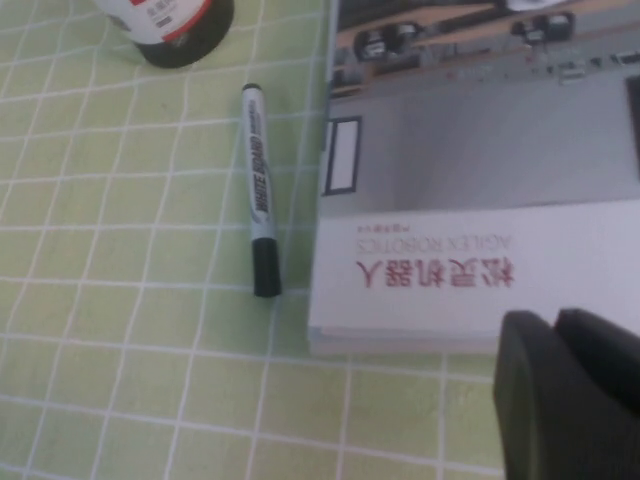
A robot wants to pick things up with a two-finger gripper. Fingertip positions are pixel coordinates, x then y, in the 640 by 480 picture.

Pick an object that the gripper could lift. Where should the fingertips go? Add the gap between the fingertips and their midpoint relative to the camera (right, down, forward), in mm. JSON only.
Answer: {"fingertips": [[239, 194], [291, 179]], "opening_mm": 35, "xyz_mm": [-29, -37, 373]}

